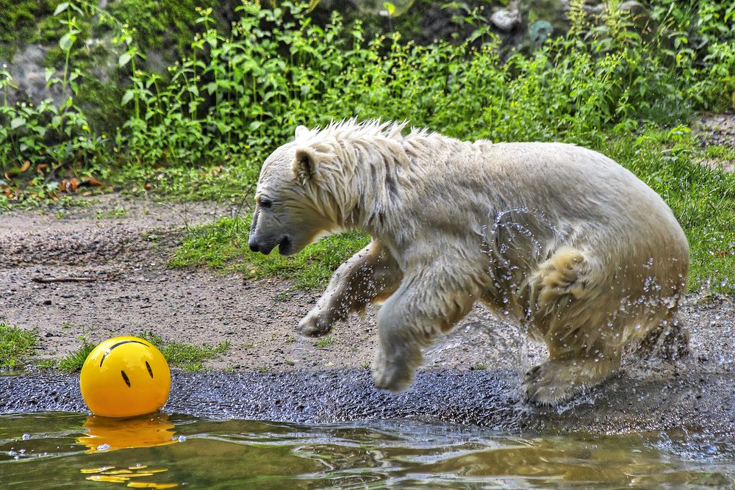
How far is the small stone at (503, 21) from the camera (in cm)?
1953.1
